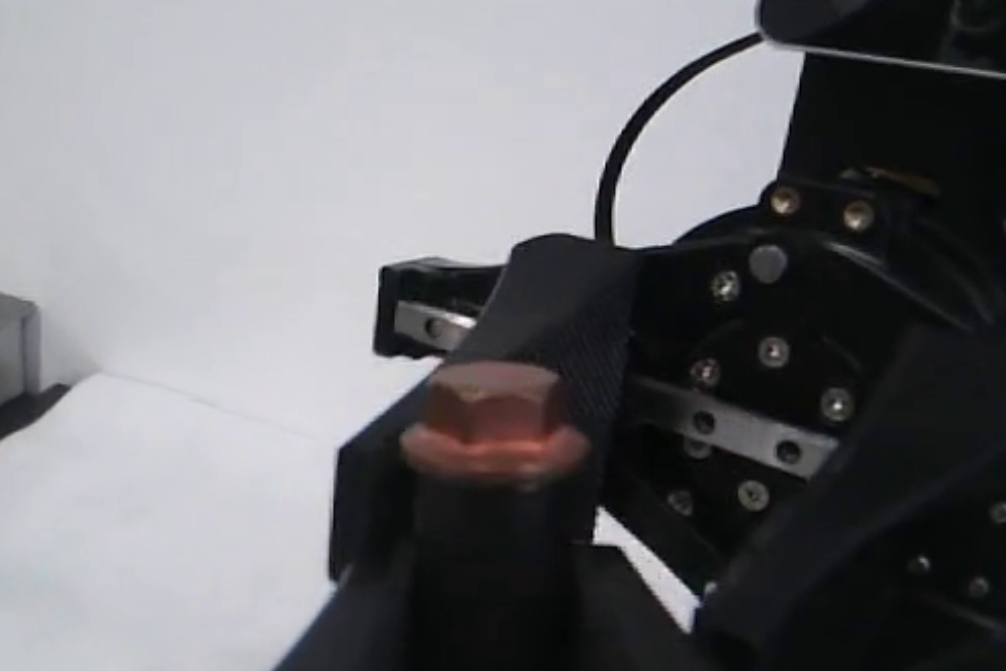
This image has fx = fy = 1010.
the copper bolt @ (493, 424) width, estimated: 0.016 metres
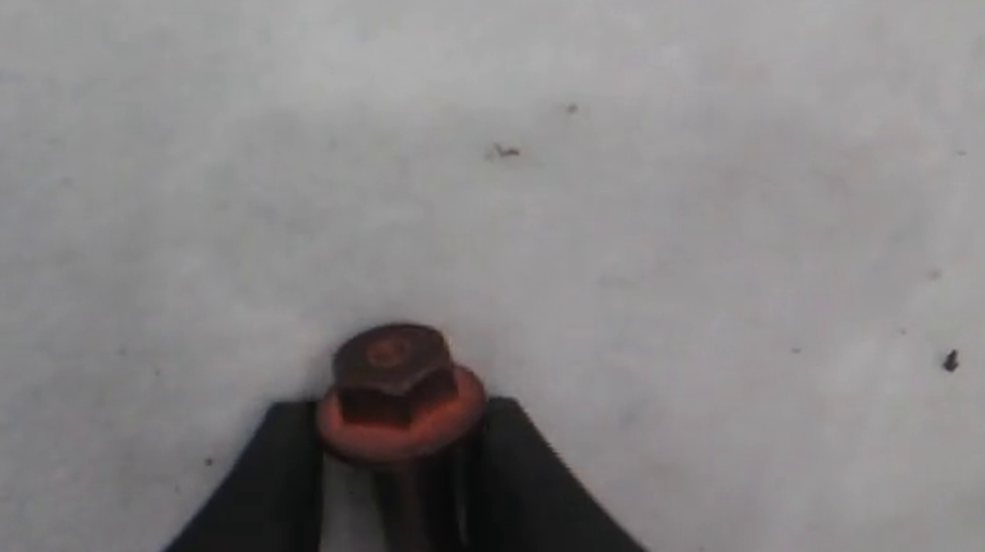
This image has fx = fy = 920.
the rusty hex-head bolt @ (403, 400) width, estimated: 0.016 metres
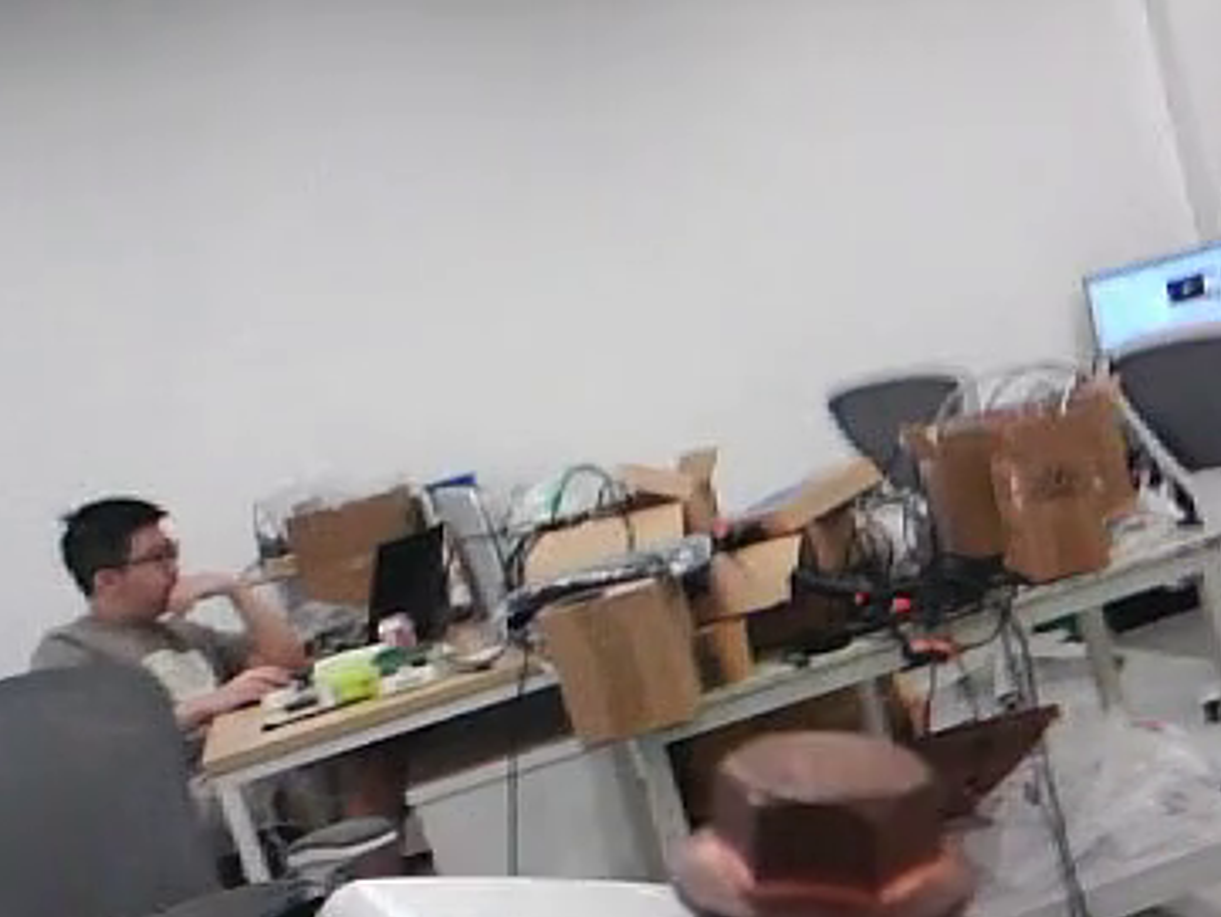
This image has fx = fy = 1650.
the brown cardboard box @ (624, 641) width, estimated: 0.184 metres
